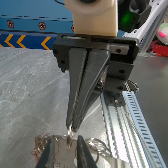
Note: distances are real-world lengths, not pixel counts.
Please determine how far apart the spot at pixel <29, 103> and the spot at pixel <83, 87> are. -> roughly 32.8 cm
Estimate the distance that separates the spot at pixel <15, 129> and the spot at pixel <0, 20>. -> roughly 62.0 cm
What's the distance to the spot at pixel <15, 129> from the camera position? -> roughly 30.3 cm
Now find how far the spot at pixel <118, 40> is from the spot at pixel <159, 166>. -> roughly 33.5 cm
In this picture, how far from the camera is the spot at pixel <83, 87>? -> roughly 11.1 cm
